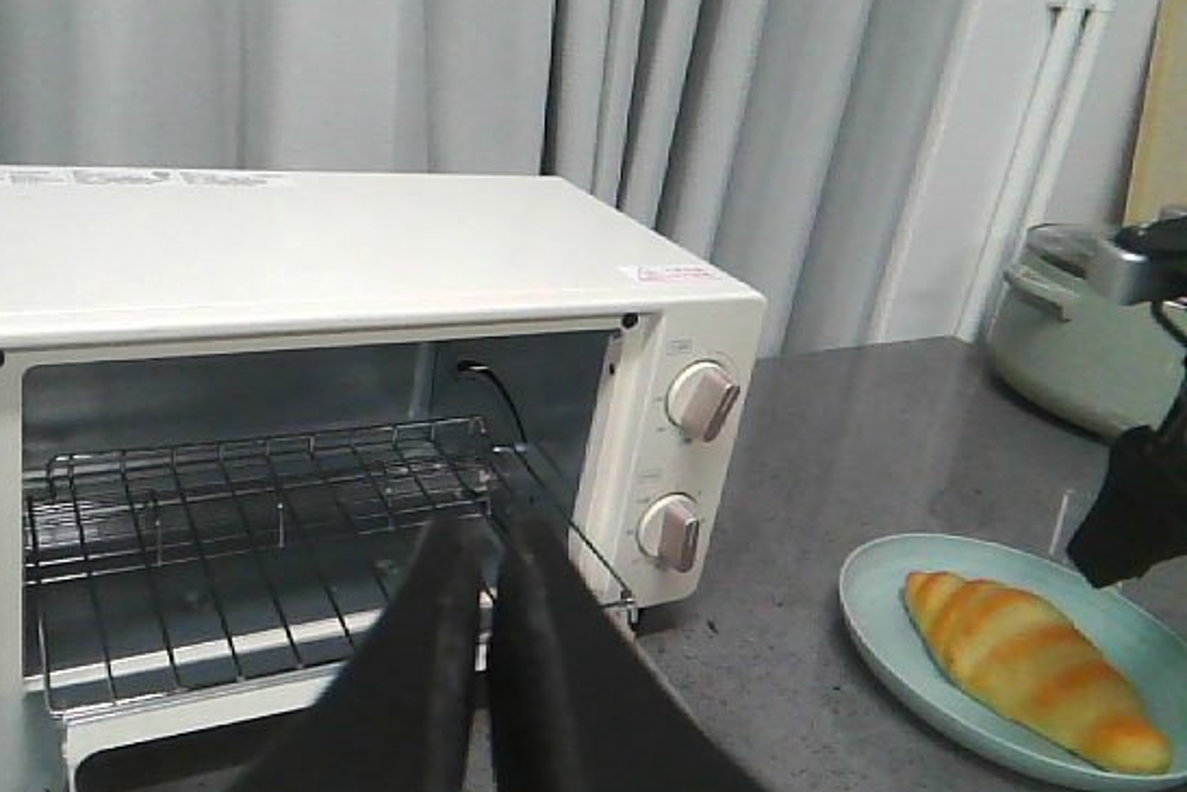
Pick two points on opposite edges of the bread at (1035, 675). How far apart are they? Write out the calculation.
Physical span ≈ 5.8 cm
Edges: (1010, 716), (1069, 620)
Span in pixels = √((1069 − 1010)² + (716 − 620)²) = 113 px
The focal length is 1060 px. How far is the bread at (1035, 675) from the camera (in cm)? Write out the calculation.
Distance = focal length × physical span / span in pixels = 1060 × 5.8 / 113 = 54.4 cm
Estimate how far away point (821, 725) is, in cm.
52.5
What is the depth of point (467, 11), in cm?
72.1
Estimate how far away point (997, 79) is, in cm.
102.5
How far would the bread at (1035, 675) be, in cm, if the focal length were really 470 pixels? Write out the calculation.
Distance = focal length × physical span / span in pixels = 470 × 5.8 / 113 = 24.1 cm
